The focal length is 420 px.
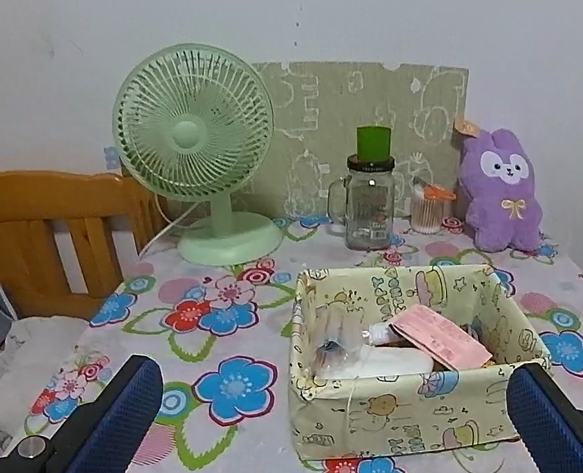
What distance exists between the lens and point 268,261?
24.57 inches

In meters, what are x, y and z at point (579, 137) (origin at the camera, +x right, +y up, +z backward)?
(0.559, 0.200, -0.657)

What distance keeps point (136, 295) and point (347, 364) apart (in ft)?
1.160

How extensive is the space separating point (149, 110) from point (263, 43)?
270mm

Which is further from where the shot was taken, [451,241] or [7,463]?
[451,241]

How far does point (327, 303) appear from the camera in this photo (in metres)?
0.401

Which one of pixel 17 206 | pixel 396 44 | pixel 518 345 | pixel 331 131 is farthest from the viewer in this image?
pixel 17 206

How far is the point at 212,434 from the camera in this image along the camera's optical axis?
337mm

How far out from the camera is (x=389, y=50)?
64.0 centimetres

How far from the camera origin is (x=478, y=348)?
0.318m

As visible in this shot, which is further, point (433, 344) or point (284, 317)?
point (284, 317)

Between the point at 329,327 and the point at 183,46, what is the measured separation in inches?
14.55

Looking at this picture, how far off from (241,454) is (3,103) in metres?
0.855

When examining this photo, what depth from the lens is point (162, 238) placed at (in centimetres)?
72.1

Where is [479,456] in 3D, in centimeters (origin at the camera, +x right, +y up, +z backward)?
(15.3, -18.5, -28.6)

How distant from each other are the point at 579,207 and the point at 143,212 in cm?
88.0

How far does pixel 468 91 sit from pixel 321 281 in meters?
0.486

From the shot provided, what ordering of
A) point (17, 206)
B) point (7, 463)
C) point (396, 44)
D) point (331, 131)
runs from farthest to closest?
point (17, 206), point (331, 131), point (396, 44), point (7, 463)

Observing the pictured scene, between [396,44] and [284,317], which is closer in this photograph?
[284,317]

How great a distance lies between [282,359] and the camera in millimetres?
427

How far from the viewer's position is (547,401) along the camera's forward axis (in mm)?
80

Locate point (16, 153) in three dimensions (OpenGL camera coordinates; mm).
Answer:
(-613, 183, -760)

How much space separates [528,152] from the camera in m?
0.684
